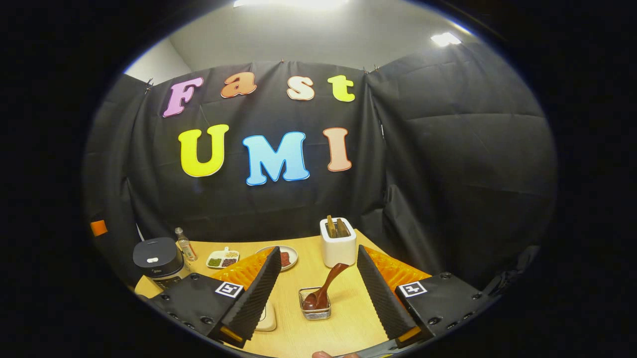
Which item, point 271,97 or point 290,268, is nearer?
point 290,268

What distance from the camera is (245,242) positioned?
2.413ft

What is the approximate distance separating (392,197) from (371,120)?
0.623 meters

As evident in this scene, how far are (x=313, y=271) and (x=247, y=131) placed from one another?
831 millimetres

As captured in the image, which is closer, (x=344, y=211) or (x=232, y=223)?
(x=232, y=223)

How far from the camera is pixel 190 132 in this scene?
650mm

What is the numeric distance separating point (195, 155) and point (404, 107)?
4.132 feet

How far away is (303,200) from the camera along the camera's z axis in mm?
887

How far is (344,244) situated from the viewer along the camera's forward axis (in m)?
0.495

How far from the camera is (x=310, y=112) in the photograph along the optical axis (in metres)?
0.887

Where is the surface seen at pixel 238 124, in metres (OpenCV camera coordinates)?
(-0.440, -0.374, 0.752)

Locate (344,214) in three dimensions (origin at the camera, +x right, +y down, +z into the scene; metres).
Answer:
(0.166, 0.221, 0.980)

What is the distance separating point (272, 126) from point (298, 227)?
674 millimetres

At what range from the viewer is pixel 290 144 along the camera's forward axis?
84.9 cm

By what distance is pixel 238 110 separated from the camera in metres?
0.744

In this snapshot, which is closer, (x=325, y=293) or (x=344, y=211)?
(x=325, y=293)

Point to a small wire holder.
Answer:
(314, 313)

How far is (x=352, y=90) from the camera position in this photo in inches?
39.01
